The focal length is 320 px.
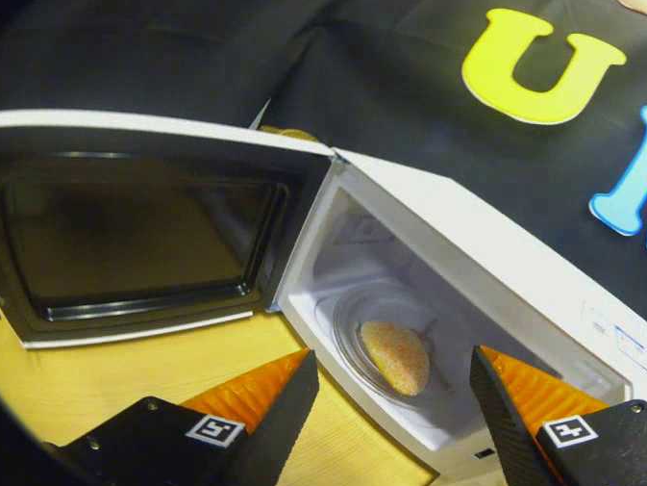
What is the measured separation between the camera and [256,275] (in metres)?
0.365

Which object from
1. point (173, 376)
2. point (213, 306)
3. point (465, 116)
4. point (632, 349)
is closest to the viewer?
point (632, 349)

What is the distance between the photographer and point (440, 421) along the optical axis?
27.2 cm

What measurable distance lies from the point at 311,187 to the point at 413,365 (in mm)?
246

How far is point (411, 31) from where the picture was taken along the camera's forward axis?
0.620 metres

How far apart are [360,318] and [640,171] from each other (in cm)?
59.8

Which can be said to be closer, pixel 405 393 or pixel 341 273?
pixel 405 393

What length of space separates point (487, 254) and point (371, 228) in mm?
249

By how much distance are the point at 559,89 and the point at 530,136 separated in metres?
0.142

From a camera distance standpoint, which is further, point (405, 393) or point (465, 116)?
point (465, 116)

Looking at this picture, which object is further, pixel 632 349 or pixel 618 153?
pixel 618 153

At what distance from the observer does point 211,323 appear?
0.348m

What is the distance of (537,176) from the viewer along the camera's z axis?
493mm

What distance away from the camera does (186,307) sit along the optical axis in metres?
0.313

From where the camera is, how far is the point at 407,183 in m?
0.311

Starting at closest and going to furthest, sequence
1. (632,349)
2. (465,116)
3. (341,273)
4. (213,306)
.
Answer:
(632,349) < (213,306) < (341,273) < (465,116)

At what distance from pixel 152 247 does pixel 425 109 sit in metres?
0.665

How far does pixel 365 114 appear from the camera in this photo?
2.451ft

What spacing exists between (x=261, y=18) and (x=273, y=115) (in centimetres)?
38.6

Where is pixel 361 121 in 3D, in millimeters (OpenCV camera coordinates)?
(90, -362, 758)

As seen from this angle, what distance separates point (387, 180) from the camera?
0.291 m

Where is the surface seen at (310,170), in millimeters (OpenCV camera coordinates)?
(-15, -78, 293)

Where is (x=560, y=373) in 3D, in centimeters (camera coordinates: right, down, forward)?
(14.8, 10.3, 14.2)
